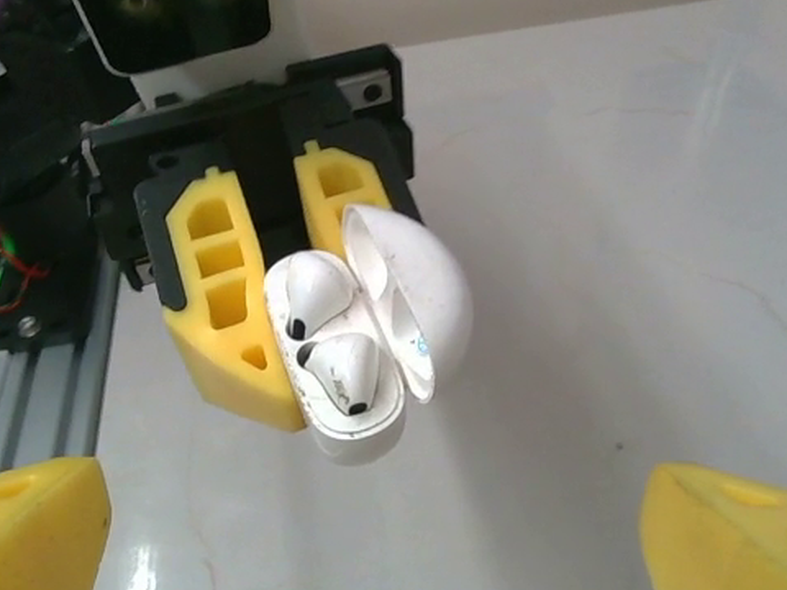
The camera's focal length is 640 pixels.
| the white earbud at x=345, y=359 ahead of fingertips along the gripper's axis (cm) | 3.3 |
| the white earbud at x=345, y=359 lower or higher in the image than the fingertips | higher |
